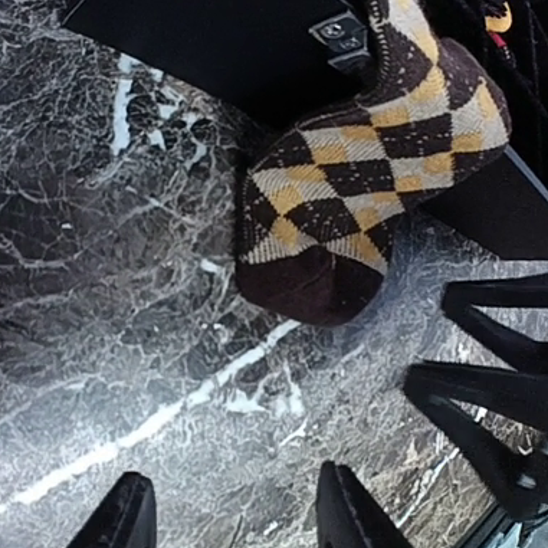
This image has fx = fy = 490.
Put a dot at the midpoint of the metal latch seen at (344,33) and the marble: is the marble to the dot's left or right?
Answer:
left
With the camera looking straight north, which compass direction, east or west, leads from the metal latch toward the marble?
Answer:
west
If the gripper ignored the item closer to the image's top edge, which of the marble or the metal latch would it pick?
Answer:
the marble
